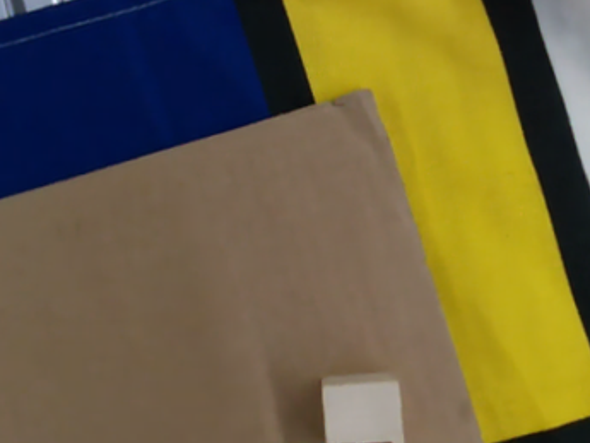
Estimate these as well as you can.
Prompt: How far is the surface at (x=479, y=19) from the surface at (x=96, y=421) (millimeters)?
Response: 239 mm.

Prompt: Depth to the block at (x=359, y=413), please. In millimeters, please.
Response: 298 mm.

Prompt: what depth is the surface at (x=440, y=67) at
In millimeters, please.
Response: 337 mm.

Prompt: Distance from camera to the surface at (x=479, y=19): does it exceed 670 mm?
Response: No.

